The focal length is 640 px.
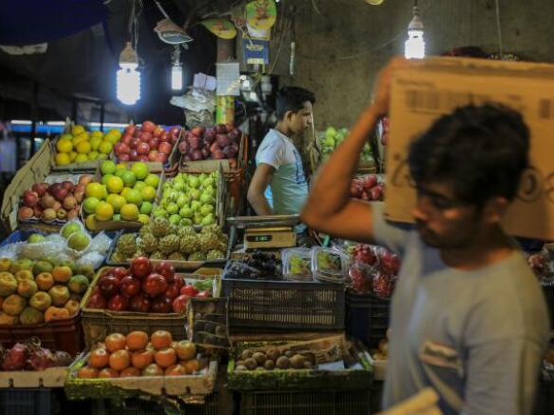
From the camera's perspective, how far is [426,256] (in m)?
1.85

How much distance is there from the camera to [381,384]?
4131mm

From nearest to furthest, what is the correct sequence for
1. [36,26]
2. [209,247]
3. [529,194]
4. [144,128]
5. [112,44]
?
1. [529,194]
2. [209,247]
3. [36,26]
4. [144,128]
5. [112,44]

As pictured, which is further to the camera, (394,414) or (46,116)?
(46,116)

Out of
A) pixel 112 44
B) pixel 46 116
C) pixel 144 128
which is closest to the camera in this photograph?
pixel 144 128

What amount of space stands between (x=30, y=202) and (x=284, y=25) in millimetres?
4378

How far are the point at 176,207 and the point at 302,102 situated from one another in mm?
1717

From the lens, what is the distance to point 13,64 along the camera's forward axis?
9832 mm

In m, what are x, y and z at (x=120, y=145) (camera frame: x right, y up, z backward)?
(-1.86, 0.74, -7.64)

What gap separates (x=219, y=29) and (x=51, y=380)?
5.55 meters

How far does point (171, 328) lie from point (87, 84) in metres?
8.15

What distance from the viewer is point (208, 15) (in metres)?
8.77

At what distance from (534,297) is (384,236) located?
556 millimetres

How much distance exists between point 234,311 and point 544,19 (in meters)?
6.64

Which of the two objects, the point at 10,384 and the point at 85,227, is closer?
the point at 10,384

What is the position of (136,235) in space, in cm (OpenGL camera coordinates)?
(-126, -25, -577)

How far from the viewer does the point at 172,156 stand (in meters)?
7.54

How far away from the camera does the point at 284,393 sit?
3.98 meters

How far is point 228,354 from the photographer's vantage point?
425 centimetres

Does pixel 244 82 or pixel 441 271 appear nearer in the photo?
pixel 441 271

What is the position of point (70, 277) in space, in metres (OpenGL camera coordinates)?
(-1.53, -0.52, -4.76)

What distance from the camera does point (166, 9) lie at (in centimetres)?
971

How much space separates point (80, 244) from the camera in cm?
567
